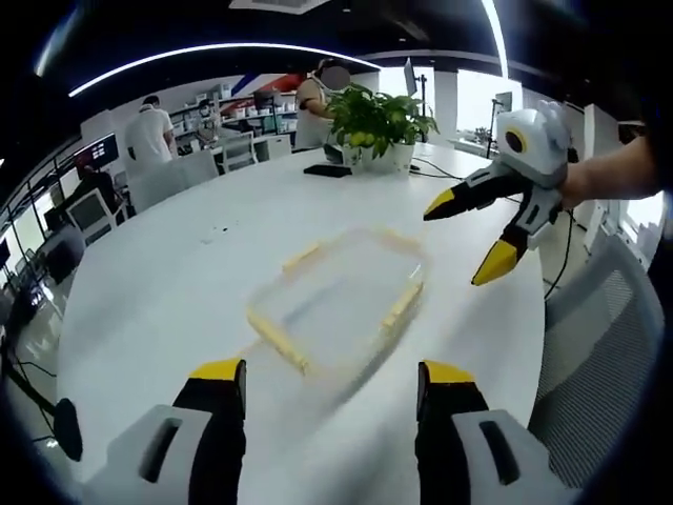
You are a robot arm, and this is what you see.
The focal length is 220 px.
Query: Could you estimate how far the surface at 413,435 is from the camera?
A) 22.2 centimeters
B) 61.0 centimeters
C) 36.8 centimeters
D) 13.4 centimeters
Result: D
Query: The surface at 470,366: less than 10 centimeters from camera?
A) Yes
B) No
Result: B
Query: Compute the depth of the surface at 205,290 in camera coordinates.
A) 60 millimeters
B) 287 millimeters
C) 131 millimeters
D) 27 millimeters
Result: B
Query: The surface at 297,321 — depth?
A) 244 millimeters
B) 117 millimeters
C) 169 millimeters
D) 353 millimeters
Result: A
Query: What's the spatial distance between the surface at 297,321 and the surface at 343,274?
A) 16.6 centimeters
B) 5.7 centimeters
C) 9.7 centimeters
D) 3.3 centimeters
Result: C
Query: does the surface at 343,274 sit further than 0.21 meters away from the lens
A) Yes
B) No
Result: A
